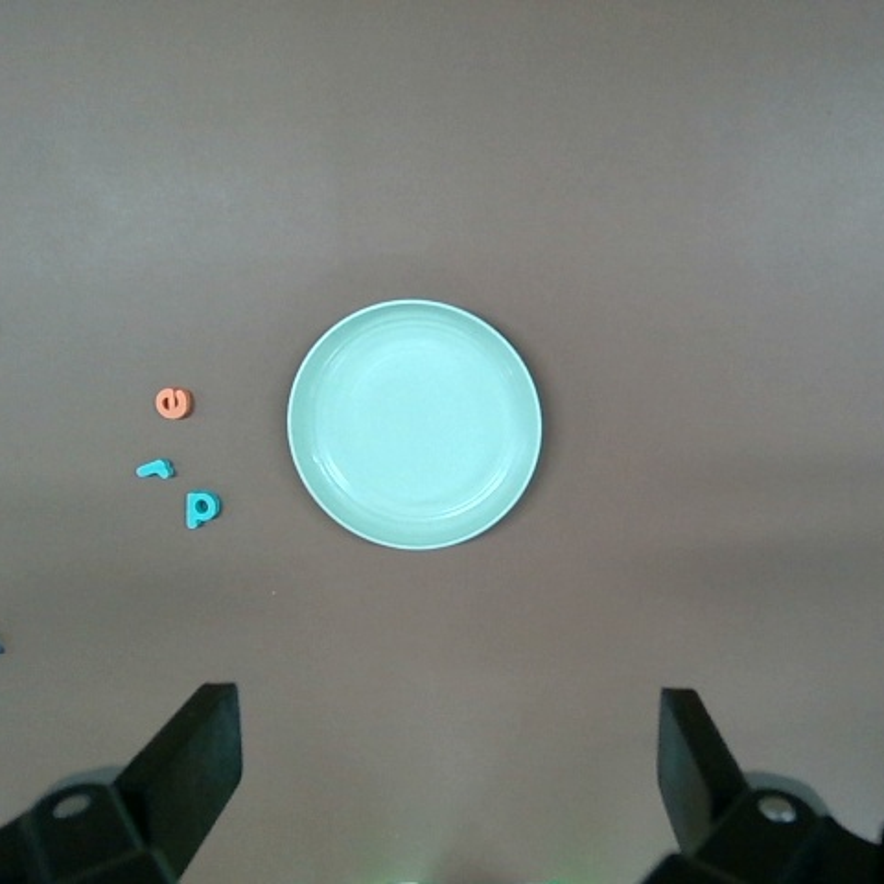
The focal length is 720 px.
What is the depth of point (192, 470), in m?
0.59
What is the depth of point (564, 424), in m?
0.58
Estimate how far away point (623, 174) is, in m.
0.55
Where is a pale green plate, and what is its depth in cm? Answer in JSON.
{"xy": [417, 424], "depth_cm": 58.0}
